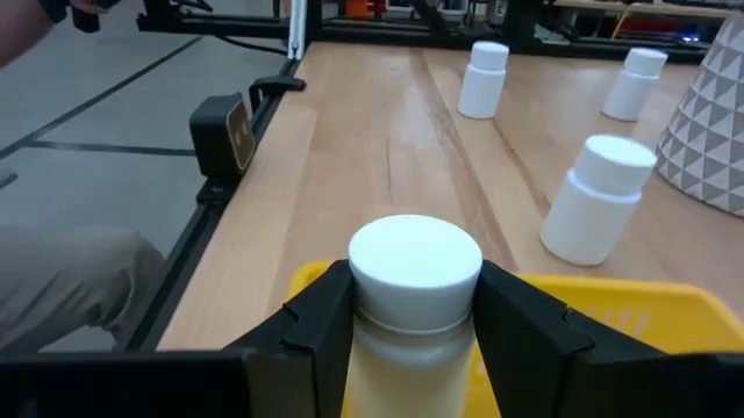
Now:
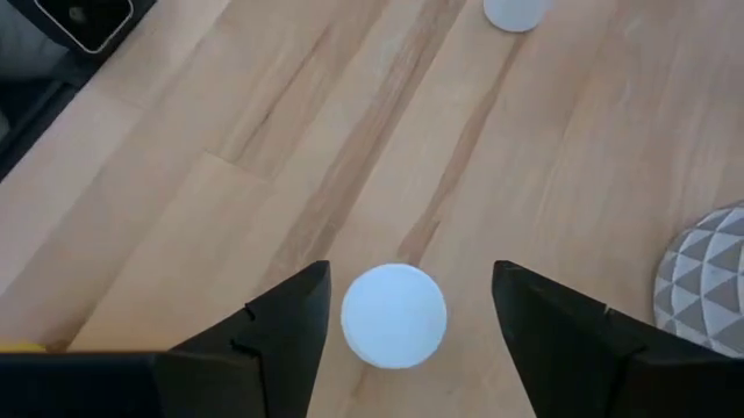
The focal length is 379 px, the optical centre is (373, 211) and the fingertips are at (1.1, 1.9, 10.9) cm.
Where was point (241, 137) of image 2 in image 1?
[382, 191]
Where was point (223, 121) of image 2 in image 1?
[362, 188]
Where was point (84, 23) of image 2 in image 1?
[239, 146]
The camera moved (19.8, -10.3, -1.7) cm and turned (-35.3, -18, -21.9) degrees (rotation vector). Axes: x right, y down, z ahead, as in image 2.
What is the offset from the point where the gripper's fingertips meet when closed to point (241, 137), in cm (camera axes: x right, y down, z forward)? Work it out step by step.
In image 1: (382, 191)
Lens distortion: small
Without the rotation = (382, 191) rotated by (35.3, 18, 21.9) degrees = (593, -60)
Shift in x = 593 - 241 = 352 px
Pixels from centre = 593 - 373 = 220 px
Depth = (focal length * move right - pixels from centre * move ahead) / shift = (379 * 19.8 - 220 * (-1.7)) / 352 = (7504.2 - (-374)) / 352 = 7878.2 / 352 = 22.4 cm
Right of the camera = (x - centre x) * depth / focal length = (241 - 373) * 22.4 / 379 = -7.8 cm
Down from the camera = (y - centre y) * depth / focal length = (137 - 211) * 22.4 / 379 = -4.4 cm
Offset = (right, down, depth) - fingertips = (-7.8, -4.4, 22.4) - (1.1, 1.9, 10.9) = (-8.9, -6.3, 11.5) cm
If I closed now, would that point be between the fingertips? no
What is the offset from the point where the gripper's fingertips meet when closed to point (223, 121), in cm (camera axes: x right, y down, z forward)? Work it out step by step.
In image 1: (362, 188)
Lens distortion: small
Without the rotation = (362, 188) rotated by (35.3, 18, 21.9) degrees = (569, -73)
Shift in x = 569 - 223 = 346 px
Pixels from centre = 569 - 373 = 196 px
Depth = (focal length * move right - pixels from centre * move ahead) / shift = (379 * 19.8 - 196 * (-1.7)) / 346 = (7504.2 - (-333.2)) / 346 = 7837.4 / 346 = 22.7 cm
Right of the camera = (x - centre x) * depth / focal length = (223 - 373) * 22.7 / 379 = -9.0 cm
Down from the camera = (y - centre y) * depth / focal length = (121 - 211) * 22.7 / 379 = -5.4 cm
Offset = (right, down, depth) - fingertips = (-9.0, -5.4, 22.7) - (1.1, 1.9, 10.9) = (-10.1, -7.3, 11.8) cm
If I closed now, would that point be between the fingertips? no
